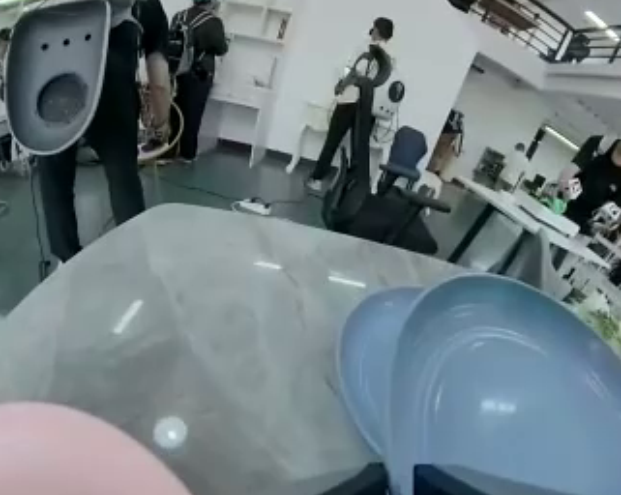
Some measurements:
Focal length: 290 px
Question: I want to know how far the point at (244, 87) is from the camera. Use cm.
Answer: 307.7 cm

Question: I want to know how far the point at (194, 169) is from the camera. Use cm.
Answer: 284.6 cm

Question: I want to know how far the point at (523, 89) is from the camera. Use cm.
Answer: 456.2 cm

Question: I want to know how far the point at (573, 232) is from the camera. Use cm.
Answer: 108.9 cm

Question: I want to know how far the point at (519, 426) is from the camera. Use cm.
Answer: 11.4 cm

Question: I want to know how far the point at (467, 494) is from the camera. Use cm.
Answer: 5.3 cm

